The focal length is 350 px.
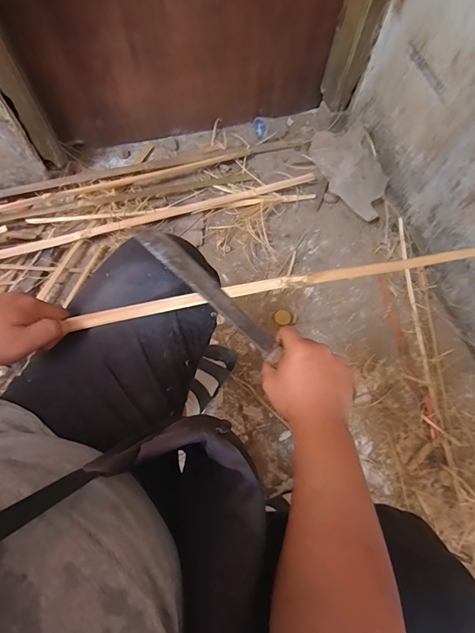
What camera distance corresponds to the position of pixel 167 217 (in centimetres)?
95.4

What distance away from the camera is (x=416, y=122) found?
862 mm

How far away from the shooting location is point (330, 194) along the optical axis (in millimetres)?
1000

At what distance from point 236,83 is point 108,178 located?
1.497ft

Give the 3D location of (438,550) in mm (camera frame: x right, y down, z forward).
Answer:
(202, 235, 354)

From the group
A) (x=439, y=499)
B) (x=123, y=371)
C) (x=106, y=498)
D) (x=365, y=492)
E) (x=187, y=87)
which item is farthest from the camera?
(x=187, y=87)

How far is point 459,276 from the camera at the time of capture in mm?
855

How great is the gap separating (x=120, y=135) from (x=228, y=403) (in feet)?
2.733

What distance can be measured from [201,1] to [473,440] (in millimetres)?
1158

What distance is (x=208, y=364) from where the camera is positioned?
780 millimetres

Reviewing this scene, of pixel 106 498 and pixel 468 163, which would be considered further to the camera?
pixel 468 163

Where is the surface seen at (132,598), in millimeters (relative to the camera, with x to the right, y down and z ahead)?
(-73, 195, 244)

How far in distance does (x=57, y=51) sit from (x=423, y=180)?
91.1 cm

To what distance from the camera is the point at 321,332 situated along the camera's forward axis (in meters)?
0.857

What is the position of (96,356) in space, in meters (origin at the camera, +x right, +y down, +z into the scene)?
(-0.162, 0.045, 0.405)

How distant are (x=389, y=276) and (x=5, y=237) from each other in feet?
3.191

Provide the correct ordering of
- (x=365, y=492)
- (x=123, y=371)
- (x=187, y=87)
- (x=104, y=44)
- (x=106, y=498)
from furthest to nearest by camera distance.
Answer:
1. (x=187, y=87)
2. (x=104, y=44)
3. (x=123, y=371)
4. (x=365, y=492)
5. (x=106, y=498)

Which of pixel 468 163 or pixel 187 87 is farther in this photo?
pixel 187 87

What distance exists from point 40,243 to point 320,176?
78.4 cm

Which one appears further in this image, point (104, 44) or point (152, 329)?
point (104, 44)

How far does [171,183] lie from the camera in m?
0.999

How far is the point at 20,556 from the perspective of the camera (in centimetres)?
22.1

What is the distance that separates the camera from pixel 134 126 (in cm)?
102.5
